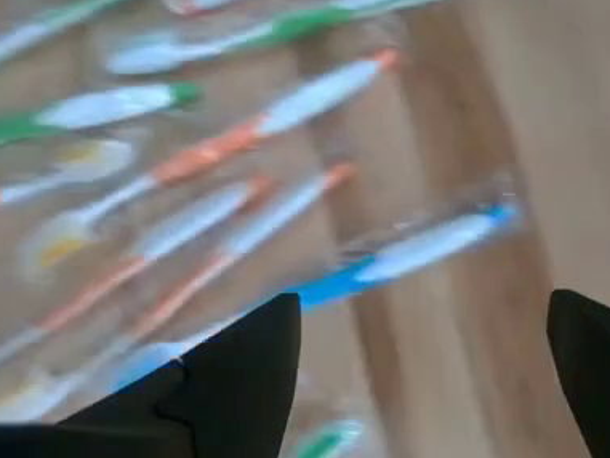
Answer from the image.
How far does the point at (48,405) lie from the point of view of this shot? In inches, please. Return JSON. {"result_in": 9.5}
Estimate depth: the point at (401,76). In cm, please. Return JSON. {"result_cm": 22.7}
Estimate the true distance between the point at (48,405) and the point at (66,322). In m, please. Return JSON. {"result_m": 0.036}
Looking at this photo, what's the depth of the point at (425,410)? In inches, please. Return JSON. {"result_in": 8.4}
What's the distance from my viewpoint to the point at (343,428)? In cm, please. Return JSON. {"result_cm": 21.8}
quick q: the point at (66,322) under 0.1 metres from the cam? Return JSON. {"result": false}
